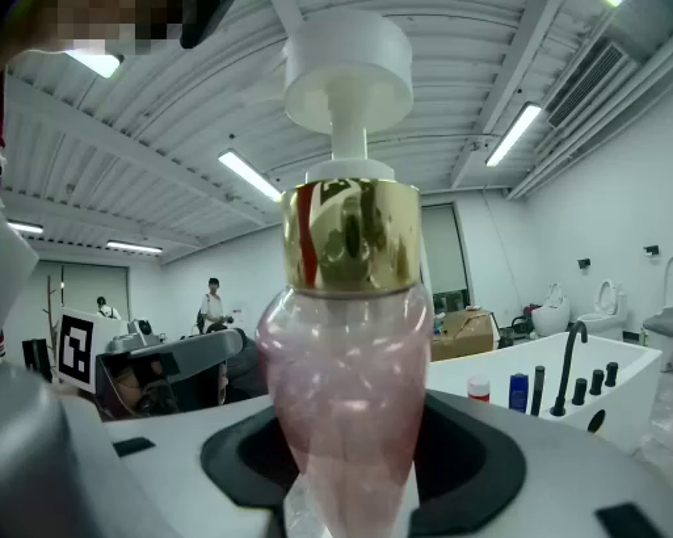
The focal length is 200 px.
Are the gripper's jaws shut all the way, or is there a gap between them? The gripper is partly open, with its jaws apart on either side of an object.
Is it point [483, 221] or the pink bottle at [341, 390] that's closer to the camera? the pink bottle at [341, 390]
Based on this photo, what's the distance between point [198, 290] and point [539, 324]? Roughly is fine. ~7.2 m
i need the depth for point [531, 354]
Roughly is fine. ~0.8 m
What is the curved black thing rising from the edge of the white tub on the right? It is a faucet for the tub.
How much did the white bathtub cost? The photo can't show that.
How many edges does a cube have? Twelve edges.
